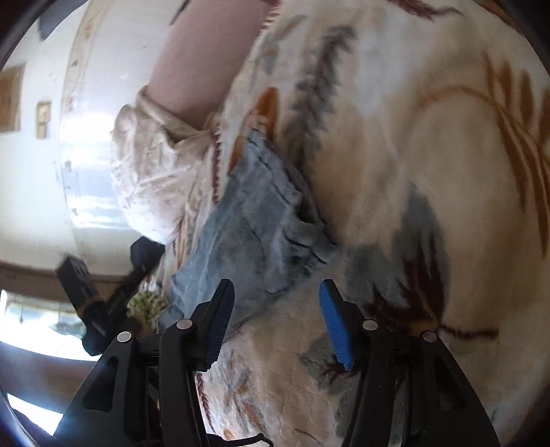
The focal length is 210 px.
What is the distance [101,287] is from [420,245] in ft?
5.176

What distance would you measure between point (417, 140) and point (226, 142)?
29.3cm

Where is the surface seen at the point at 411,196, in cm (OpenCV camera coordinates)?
(7.1, -1.7, 9.0)

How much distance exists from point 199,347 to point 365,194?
0.385 feet

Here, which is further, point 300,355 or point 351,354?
point 300,355

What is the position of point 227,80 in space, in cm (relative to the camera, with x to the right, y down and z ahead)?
(-9.7, -31.4, 35.8)

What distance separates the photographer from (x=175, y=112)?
1.278 feet

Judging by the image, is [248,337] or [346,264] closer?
[346,264]

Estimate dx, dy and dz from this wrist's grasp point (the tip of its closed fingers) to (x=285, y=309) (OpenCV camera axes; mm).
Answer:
(9, 31, 39)

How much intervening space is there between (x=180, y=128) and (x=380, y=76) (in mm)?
420

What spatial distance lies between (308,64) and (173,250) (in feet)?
2.019

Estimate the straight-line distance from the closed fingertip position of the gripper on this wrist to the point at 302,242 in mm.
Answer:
33

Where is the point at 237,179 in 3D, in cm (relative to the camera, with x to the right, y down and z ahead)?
(-3.9, -5.4, 22.1)

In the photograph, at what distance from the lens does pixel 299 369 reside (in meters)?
0.144

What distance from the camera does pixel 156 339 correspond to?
0.228 ft

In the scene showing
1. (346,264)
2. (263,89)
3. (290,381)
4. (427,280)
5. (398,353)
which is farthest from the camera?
(263,89)

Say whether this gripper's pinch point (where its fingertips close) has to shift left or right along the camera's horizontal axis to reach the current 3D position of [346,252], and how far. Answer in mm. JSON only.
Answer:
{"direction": "right", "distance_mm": 46}

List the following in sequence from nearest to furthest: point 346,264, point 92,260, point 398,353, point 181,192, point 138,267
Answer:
point 398,353 < point 346,264 < point 138,267 < point 181,192 < point 92,260

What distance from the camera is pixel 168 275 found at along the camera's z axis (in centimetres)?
63.8

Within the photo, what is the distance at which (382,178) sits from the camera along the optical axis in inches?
4.19

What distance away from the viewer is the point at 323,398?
12.1 cm

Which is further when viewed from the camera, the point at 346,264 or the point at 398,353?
the point at 346,264

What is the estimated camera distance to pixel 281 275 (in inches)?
5.87

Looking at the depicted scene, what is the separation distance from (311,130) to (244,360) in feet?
0.838

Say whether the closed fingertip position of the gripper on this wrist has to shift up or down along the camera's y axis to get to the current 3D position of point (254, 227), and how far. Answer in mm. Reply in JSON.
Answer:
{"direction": "up", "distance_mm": 38}

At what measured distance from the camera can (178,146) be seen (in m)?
0.359

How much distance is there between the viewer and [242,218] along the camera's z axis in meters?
0.203
